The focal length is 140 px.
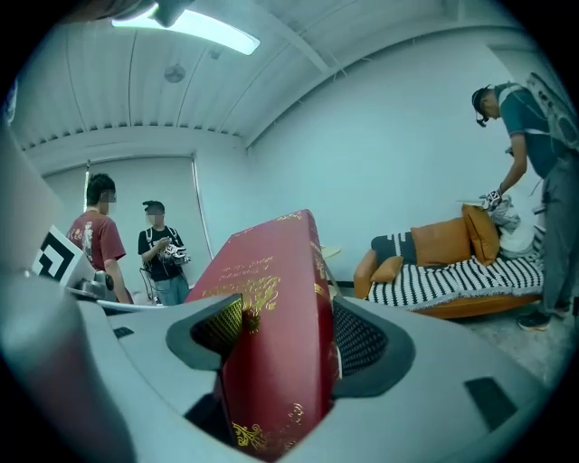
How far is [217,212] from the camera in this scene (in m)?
2.029

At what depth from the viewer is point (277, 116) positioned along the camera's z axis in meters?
1.799

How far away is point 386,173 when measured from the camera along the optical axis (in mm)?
1183

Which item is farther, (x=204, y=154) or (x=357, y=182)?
(x=204, y=154)

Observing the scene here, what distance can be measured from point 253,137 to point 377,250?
8.746 ft

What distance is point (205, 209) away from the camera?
75.14 inches

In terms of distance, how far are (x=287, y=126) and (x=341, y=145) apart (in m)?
1.019

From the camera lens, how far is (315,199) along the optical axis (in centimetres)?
183.4

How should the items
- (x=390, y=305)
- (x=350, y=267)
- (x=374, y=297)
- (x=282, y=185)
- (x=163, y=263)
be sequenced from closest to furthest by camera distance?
(x=390, y=305), (x=374, y=297), (x=163, y=263), (x=350, y=267), (x=282, y=185)

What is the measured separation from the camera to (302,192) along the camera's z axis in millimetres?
1950

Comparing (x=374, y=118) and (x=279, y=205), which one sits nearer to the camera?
(x=374, y=118)

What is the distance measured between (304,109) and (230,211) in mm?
1969

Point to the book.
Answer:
(272, 335)

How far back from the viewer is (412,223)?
3.575 ft

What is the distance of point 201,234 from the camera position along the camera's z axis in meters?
1.957

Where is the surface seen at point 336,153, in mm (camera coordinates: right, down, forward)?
(596, -942, 1509)

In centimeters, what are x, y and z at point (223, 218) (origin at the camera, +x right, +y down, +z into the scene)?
(-104.3, -18.0, 208.1)

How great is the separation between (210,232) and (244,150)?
177.8 centimetres
